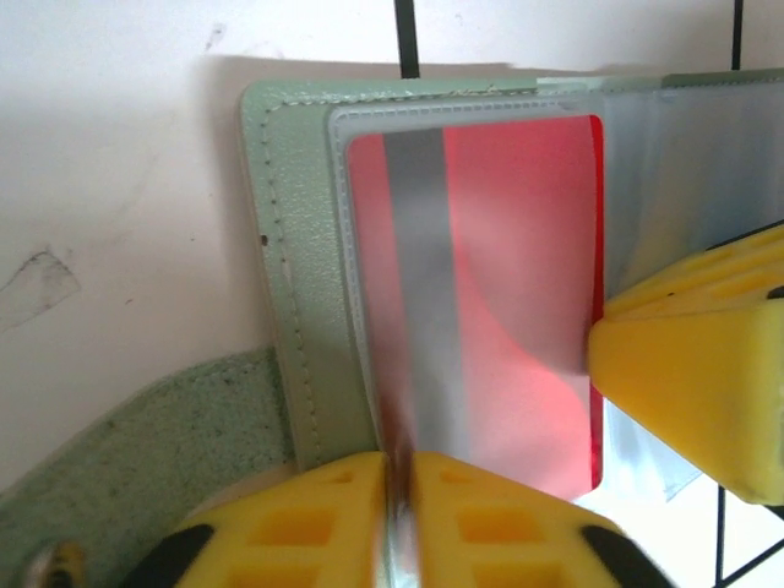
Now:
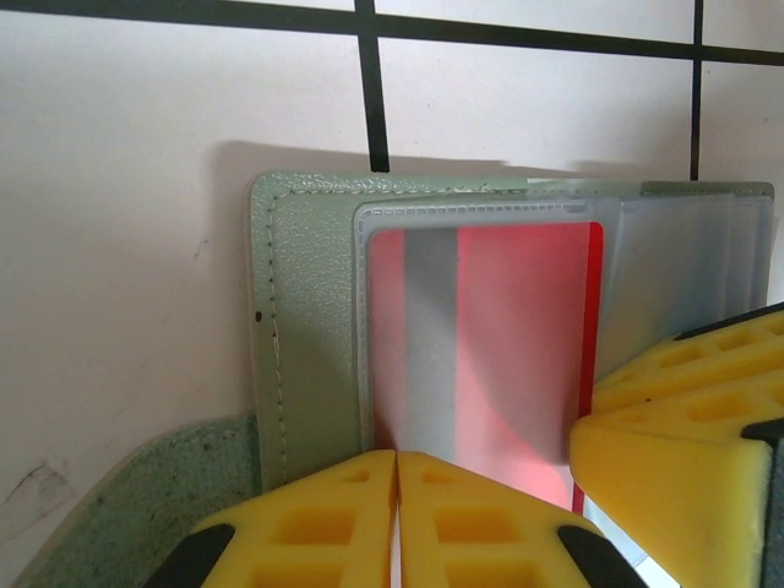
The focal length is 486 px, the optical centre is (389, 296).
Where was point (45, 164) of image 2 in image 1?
out of view
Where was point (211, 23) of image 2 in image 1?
out of view
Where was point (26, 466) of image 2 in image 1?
[29, 248]
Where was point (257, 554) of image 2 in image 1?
on the gripper
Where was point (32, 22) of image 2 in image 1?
out of view
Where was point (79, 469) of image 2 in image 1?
[84, 262]
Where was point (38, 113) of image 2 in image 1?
out of view
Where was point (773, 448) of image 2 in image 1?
out of view
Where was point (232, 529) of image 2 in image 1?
on the gripper
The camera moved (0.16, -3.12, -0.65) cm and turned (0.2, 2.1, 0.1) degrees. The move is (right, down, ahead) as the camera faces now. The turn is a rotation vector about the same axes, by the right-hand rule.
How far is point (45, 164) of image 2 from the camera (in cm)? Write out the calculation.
Same point in image 1: out of view, so can't triangulate
Depth by eye ≈ 6.7 cm
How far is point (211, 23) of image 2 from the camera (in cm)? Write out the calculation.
Same point in image 1: out of view, so can't triangulate
Depth by eye ≈ 7.4 cm
